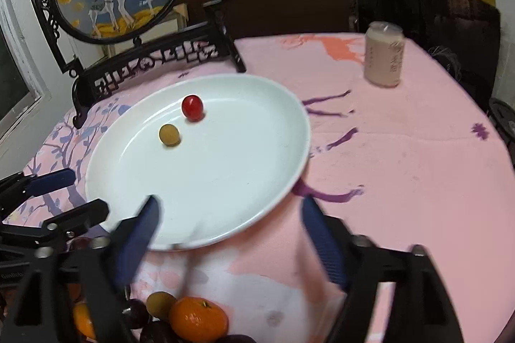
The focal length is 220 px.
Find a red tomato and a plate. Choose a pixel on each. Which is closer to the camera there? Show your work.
Red tomato: at (192, 105), depth ≈ 27.7 cm
Plate: at (236, 162), depth ≈ 22.5 cm
Depths: 22.5 < 27.7
Closer to the camera: plate
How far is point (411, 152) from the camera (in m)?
0.175
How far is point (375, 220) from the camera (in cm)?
14.4
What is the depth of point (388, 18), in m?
0.671
